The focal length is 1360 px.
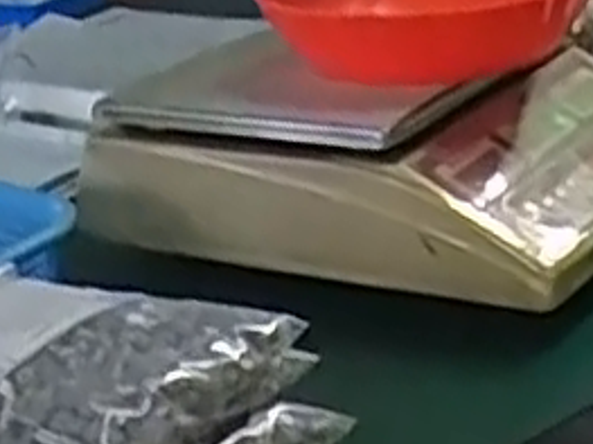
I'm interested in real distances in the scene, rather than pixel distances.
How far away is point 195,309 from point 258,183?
0.762 feet

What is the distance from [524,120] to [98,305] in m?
0.339

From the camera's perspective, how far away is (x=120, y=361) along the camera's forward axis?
1.687 ft

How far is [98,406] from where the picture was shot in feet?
1.592

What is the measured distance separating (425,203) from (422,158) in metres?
0.029

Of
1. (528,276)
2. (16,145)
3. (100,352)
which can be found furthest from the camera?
(16,145)

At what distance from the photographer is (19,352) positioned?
0.520m

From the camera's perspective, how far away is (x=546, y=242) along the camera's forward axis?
2.372 feet

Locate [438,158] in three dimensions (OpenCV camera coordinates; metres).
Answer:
(0.077, -0.034, 0.732)

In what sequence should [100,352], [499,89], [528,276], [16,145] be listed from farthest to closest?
[16,145], [499,89], [528,276], [100,352]

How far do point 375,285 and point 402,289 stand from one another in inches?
0.75

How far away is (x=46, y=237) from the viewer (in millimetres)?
760

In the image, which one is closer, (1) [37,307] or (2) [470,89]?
(1) [37,307]

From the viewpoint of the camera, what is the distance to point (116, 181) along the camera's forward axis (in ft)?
2.707

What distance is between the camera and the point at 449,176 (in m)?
0.722

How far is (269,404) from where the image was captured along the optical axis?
55.3 cm

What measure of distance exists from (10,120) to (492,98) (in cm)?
47.6

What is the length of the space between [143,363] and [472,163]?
28.6 centimetres

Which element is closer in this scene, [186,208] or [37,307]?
[37,307]

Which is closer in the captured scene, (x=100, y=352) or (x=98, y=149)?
(x=100, y=352)

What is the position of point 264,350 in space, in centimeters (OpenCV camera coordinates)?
(-1.2, 5.0, 54.0)

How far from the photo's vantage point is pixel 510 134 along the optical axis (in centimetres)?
78.2

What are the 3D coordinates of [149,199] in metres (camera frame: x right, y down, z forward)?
(-0.087, -0.014, 0.819)
